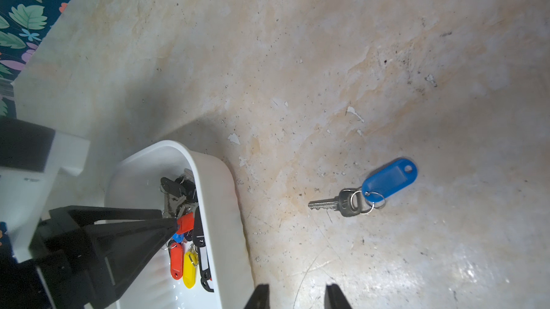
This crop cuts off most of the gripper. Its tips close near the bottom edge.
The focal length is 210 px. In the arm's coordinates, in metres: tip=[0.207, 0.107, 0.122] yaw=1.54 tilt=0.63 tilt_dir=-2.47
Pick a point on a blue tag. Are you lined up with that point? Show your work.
Blue tag: pixel (390, 182)
Where the gripper would land if it went straight down: (340, 237)
Offset right in the image: about 0.042 m
Offset up in the image: about 0.050 m
Image right, in the arm's axes = (cos(yaw), sin(yaw)) = (cos(1.54), sin(1.54)) = (0.031, 1.000)
Image up, in the arm's axes = (-sin(yaw), cos(yaw)) = (-1.000, 0.031)
Move = offset right * image right + offset up * image up = 0.042 * (0.031, 1.000) + 0.050 * (-1.000, 0.031) = (-0.049, 0.044) m
New position = tip + move = (0.207, 0.107) + (-0.049, 0.044) = (0.158, 0.151) m
Length of the move = sqrt((-0.049)^2 + 0.044^2) = 0.066 m
Lined up (within 0.02 m)? 0.066 >= 0.02, so no
